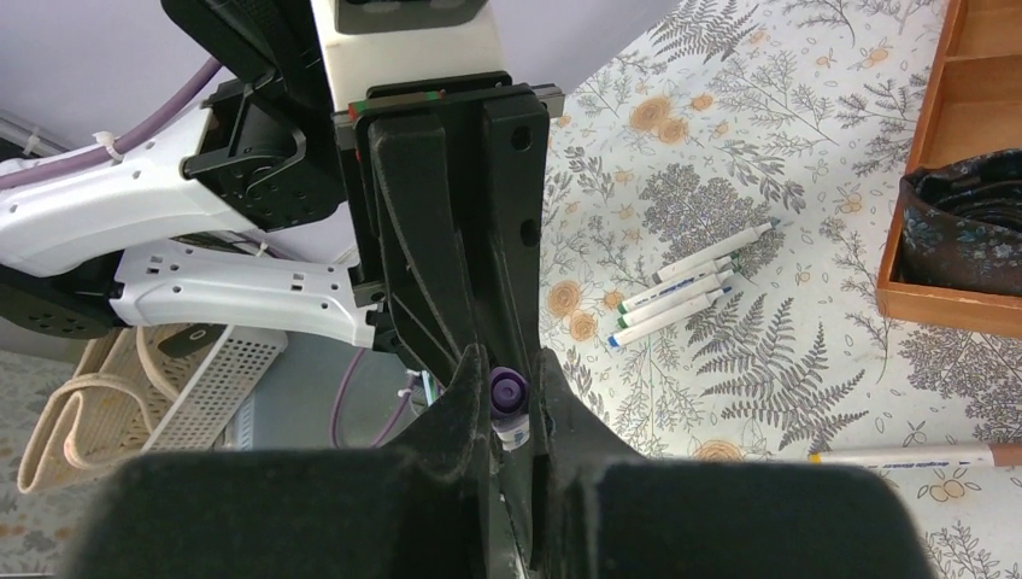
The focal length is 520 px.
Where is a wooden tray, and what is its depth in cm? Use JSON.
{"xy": [970, 120], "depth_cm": 36.9}
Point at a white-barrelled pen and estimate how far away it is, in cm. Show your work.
Location: (711, 282)
Edges: (618, 324), (733, 272)
Size in pixels = sqrt((733 - 618)**2 + (324 - 272)**2) = 126 px
Physical size ~ 10.4 cm
Depth = focal length * physical size / size in pixels = 520 * 10.4 / 126 = 42.9 cm
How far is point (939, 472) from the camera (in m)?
0.310
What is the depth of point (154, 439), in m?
0.735
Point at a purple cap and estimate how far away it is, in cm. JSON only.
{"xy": [509, 386], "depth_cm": 11.0}
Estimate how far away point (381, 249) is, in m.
0.207
